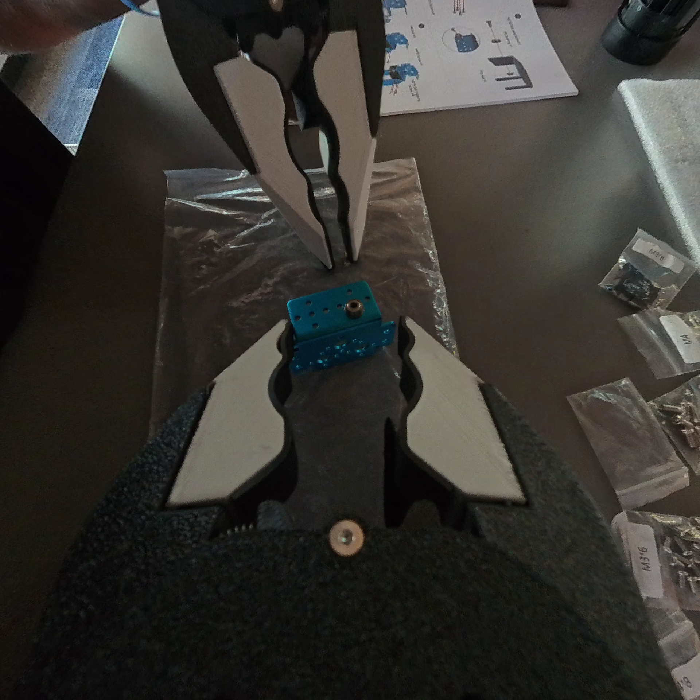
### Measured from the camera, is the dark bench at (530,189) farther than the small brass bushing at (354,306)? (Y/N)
Y

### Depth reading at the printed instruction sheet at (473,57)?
Approx. 9.9 in

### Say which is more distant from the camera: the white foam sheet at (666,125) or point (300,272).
The white foam sheet at (666,125)

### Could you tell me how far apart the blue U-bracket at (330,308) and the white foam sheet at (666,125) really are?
Approx. 11.9 in

